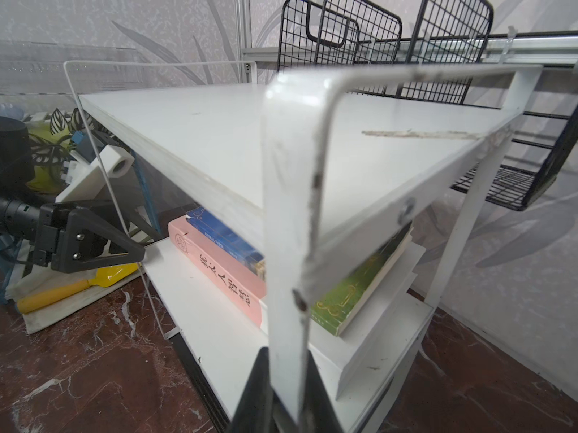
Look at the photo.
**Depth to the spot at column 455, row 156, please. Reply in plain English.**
Looking through the camera, the spot at column 455, row 156 is about 9.5 cm away.

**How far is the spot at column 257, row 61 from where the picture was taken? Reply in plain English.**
The depth at the spot at column 257, row 61 is 73.7 cm.

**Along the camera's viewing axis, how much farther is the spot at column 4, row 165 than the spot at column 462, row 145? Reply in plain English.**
The depth gap between the spot at column 462, row 145 and the farther spot at column 4, row 165 is 15.7 cm.

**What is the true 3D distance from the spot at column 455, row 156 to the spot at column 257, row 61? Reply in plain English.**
The spot at column 455, row 156 and the spot at column 257, row 61 are 78.1 cm apart.

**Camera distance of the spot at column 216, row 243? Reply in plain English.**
Looking through the camera, the spot at column 216, row 243 is about 28.2 cm away.

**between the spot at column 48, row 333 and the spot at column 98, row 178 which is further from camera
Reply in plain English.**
When the spot at column 48, row 333 and the spot at column 98, row 178 are compared by camera distance, the farther is the spot at column 48, row 333.

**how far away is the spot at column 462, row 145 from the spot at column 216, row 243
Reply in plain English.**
The distance separating the spot at column 216, row 243 and the spot at column 462, row 145 is roughly 24.4 cm.

